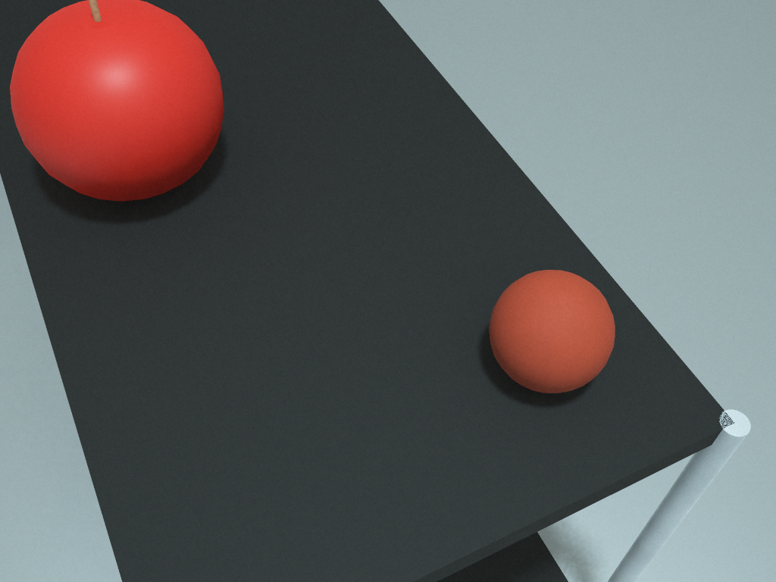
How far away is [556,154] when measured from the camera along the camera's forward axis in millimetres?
678

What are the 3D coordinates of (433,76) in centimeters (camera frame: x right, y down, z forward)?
(2.1, -9.8, 38.0)

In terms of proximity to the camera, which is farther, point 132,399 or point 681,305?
point 681,305

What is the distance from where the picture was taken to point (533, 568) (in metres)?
0.454

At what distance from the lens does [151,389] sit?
274 mm

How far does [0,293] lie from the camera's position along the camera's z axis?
1.888 ft

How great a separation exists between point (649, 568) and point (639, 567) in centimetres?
11.7

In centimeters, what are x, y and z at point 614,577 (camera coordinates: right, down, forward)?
(10.5, 13.3, 38.5)

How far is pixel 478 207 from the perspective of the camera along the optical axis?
329mm

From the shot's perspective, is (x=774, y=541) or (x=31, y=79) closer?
(x=31, y=79)

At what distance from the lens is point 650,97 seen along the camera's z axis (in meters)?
0.727

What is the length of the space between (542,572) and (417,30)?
1.697ft

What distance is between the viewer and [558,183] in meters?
0.657

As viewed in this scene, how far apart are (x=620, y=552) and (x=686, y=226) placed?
10.68 inches

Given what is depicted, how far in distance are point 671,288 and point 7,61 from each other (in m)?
0.445

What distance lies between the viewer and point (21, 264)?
59.2 cm

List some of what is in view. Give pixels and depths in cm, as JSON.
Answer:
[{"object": "ball", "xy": [552, 331], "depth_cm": 24.9}]

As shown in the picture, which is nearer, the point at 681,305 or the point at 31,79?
the point at 31,79
